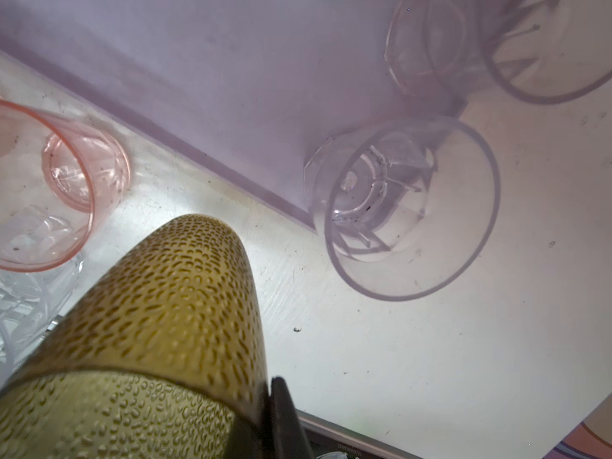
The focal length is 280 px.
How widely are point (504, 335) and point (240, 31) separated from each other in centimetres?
34.8

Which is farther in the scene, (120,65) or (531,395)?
(531,395)

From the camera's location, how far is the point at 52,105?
0.525 ft

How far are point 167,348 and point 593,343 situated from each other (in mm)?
439

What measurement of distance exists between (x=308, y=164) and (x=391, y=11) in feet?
0.338

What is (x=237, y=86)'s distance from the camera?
0.605 feet

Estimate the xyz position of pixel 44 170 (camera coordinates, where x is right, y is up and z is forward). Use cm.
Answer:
(-17.7, 3.8, 16.6)

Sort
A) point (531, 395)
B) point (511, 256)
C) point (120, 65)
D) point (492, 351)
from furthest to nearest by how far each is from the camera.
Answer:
1. point (531, 395)
2. point (492, 351)
3. point (511, 256)
4. point (120, 65)

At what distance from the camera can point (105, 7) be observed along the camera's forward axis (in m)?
0.153

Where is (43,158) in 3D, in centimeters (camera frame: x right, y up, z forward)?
(-17.6, 4.5, 16.4)

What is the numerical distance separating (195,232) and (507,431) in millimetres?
433

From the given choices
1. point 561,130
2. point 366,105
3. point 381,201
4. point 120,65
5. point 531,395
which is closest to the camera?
point 120,65

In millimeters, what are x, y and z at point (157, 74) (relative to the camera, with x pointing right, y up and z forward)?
(-96, 93, 170)

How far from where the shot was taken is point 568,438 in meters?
0.433

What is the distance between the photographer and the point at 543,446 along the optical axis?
39.0 centimetres

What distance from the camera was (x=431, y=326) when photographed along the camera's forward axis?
0.958 feet

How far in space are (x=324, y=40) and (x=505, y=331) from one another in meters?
0.305

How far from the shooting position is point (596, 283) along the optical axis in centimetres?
31.8

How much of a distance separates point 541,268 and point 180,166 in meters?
0.329

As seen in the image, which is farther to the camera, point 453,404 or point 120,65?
point 453,404

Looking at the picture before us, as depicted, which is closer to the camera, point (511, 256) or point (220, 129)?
point (220, 129)

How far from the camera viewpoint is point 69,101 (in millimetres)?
161

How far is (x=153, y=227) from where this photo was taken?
0.199 meters
